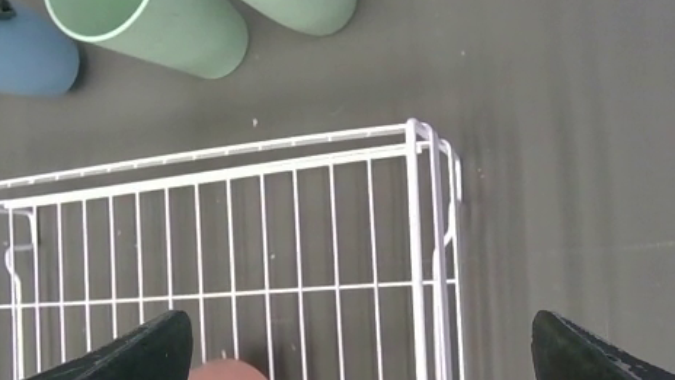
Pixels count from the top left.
- If a tool sits on the right side of the light blue cup in the camera's view and pushes it sideways, will the light blue cup move away from the gripper?
- Yes
- If the light blue cup were pushed farther away from the gripper in the camera view, which side of the gripper would it end up on, right or left?
- Left
